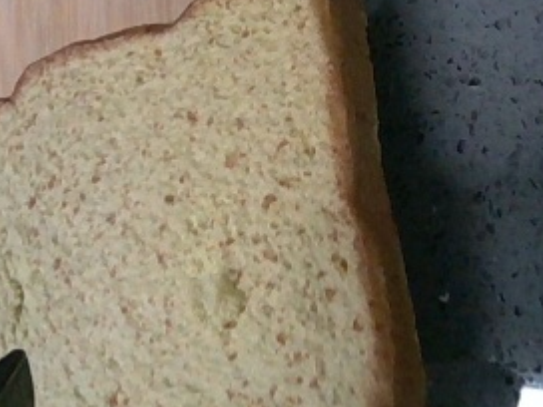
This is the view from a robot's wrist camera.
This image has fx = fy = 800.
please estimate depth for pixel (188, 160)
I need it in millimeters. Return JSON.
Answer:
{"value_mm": 184}
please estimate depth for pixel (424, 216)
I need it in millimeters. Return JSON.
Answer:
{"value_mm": 180}
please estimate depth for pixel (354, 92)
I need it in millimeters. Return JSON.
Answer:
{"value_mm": 163}
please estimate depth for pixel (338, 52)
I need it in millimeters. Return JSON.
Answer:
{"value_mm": 163}
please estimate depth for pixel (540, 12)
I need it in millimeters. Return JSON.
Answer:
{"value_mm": 166}
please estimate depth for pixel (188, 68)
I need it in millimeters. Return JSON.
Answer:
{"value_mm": 184}
